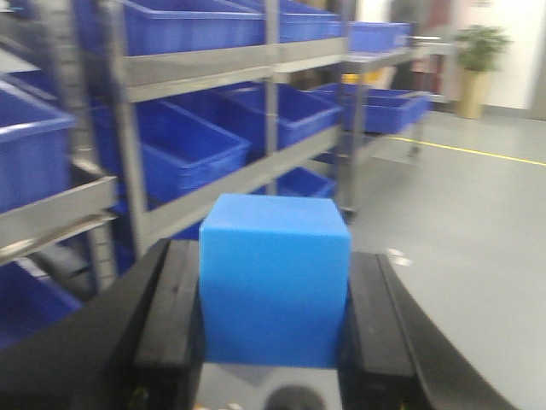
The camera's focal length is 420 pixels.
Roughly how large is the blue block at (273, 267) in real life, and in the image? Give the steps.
Actual size ≈ 4.2 cm
Opposite edges: (269, 365), (277, 197)
Apparent size = √((277 - 269)² + (365 - 197)²) = 168 px
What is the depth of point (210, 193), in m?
1.392
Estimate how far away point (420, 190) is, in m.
2.807
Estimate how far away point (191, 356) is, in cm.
8.2
